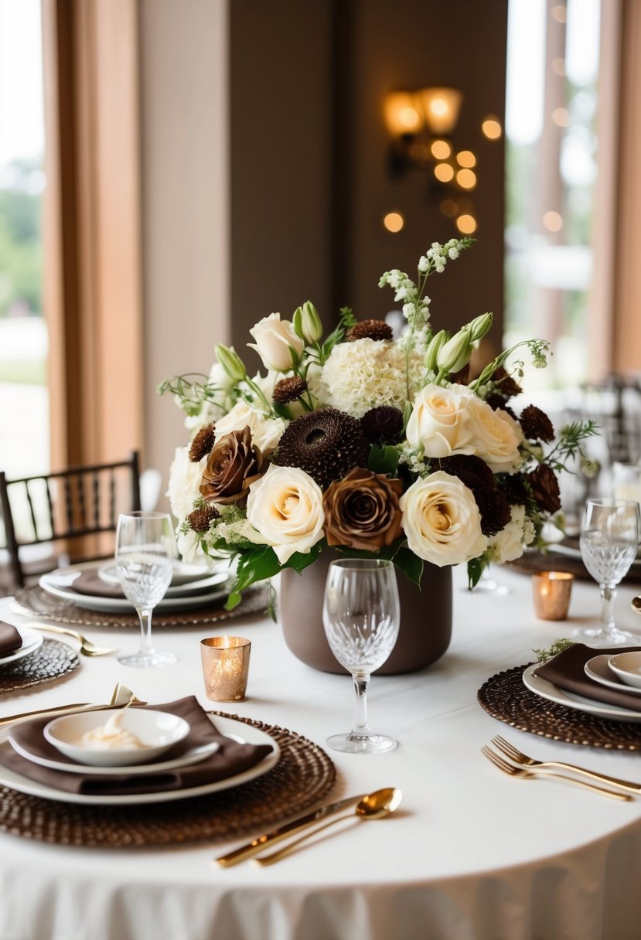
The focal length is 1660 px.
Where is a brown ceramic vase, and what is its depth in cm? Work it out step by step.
Location: (413, 618)
Opposite edges: (279, 611), (450, 622)
Size in the image = sqrt((450 - 279)**2 + (622 - 611)**2) = 171 px
Actual size ~ 18.3 cm
Depth = focal length * actual size / size in the image = 1660 * 18.3 / 171 = 177.6 cm
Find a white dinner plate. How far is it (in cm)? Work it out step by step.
Location: (118, 771)
Opposite edges: (15, 750), (216, 750)
Size in the image = 216 - 15 = 201 px
Actual size ~ 17.1 cm
Depth = focal length * actual size / size in the image = 1660 * 17.1 / 201 = 141.2 cm
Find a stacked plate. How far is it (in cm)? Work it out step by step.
Location: (113, 597)
Opposite edges: (39, 584), (227, 588)
Size in the image = sqrt((227 - 39)**2 + (588 - 584)**2) = 188 px
Actual size ~ 23.4 cm
Depth = focal length * actual size / size in the image = 1660 * 23.4 / 188 = 206.6 cm
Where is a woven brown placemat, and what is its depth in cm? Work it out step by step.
Location: (160, 618)
Opposite edges: (17, 601), (263, 611)
Size in the image = sqrt((263 - 17)**2 + (611 - 601)**2) = 246 px
Actual size ~ 30.0 cm
Depth = focal length * actual size / size in the image = 1660 * 30.0 / 246 = 202.4 cm
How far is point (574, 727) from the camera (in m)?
1.578
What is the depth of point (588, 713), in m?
1.613
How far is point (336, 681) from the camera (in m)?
1.760
